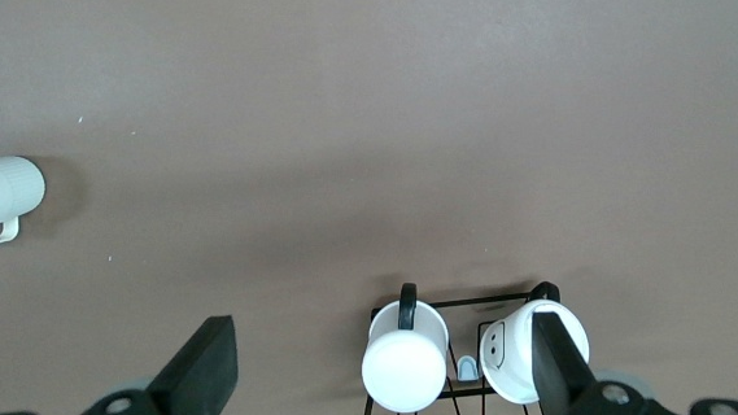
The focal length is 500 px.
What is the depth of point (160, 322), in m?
0.667
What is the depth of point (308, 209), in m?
0.642
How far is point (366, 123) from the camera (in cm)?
62.6
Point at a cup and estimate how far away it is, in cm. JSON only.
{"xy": [405, 358], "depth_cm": 51.2}
